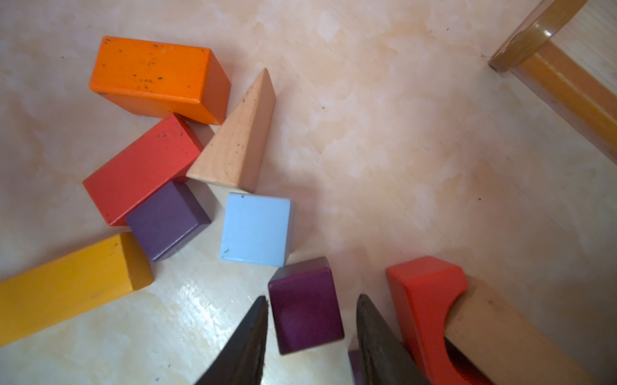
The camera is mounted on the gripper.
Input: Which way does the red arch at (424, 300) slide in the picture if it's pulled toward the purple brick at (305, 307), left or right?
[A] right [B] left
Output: [B] left
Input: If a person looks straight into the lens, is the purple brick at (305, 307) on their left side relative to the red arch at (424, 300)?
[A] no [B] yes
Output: [A] no
